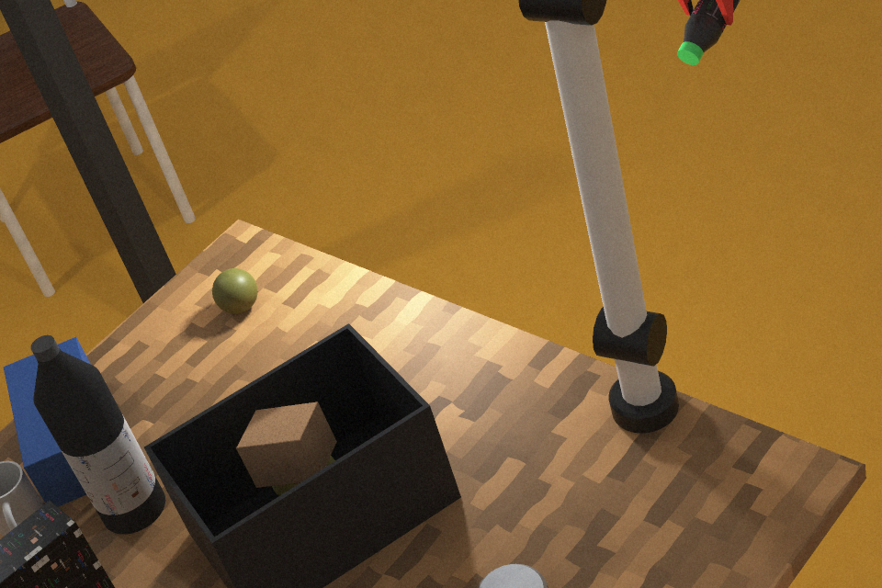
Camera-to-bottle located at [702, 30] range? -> 1.96 metres
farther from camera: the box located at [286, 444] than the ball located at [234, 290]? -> no
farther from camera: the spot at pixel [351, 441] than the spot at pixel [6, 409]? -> no
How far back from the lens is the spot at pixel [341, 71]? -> 4.18 metres
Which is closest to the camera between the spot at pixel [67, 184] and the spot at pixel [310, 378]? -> the spot at pixel [310, 378]
